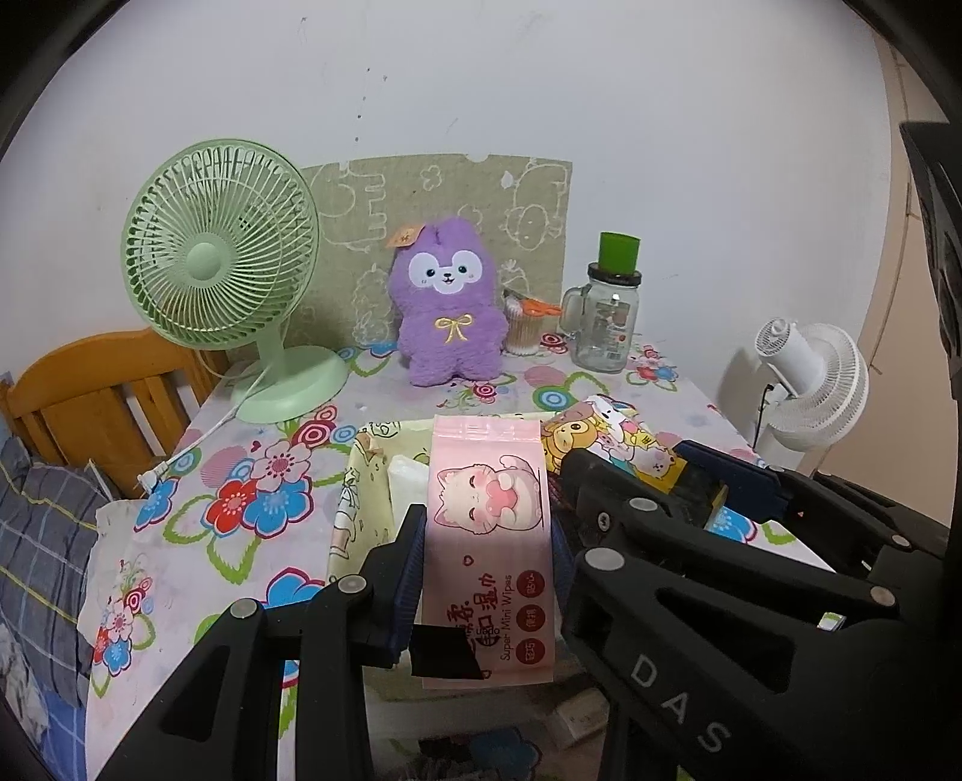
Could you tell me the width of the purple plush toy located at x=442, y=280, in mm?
roughly 119 millimeters
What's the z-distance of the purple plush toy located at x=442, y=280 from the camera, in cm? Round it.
roughly 43 centimeters
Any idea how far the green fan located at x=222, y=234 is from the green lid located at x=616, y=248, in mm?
roughly 432 millimeters
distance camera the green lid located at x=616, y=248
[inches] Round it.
roughly 16 inches
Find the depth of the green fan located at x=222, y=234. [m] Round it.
roughly 0.23 meters
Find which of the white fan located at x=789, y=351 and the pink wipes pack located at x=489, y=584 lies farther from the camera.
the white fan
